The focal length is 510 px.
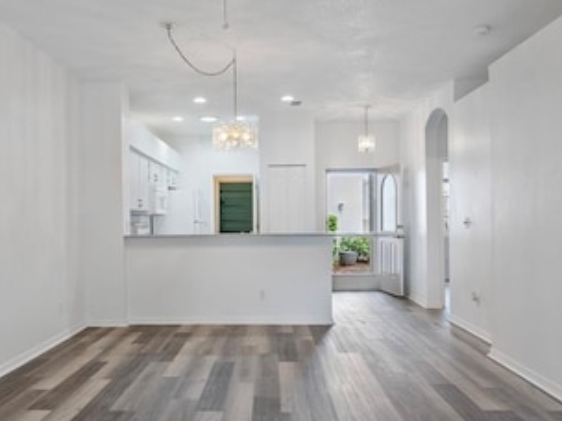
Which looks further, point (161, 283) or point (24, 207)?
point (161, 283)

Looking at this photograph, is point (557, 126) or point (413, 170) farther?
point (413, 170)

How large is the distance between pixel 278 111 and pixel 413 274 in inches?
125

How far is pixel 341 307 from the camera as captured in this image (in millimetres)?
7279

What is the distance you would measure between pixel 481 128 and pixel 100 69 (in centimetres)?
400

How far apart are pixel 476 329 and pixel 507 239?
5.31 feet

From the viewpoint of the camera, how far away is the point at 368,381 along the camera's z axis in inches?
151

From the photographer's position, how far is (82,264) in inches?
222

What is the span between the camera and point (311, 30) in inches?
173

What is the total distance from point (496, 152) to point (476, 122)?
3.44 ft

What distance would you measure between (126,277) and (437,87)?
14.6ft

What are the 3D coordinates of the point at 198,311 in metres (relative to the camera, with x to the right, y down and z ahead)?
(-1.00, 1.21, 6.00)

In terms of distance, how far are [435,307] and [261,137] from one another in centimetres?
351

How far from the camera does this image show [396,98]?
6979 millimetres

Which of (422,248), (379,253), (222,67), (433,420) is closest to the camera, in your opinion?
(433,420)

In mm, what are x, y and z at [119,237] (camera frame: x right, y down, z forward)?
(-1879, 314, 5743)

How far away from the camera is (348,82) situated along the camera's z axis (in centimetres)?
608

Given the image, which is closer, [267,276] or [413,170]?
[267,276]

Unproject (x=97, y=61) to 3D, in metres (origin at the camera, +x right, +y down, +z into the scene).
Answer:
(-1.87, -1.50, 5.06)

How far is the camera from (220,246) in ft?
19.8

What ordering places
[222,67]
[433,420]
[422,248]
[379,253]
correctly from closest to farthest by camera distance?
[433,420] → [222,67] → [422,248] → [379,253]

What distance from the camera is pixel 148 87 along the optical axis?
20.0 ft

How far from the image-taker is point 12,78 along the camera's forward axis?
13.6 ft
